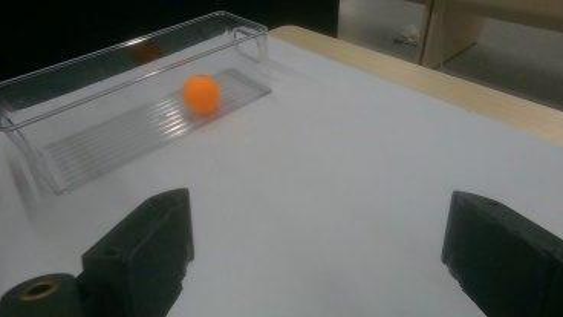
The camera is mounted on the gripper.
What's the range from the camera to the ball in centimeters? Leave out the unit.
34.0
The tray — depth in centimeters? Leave out the unit.
32.5
Looking at the picture, what's the actual width of the ball in centimeters? Leave out the unit.
3.9
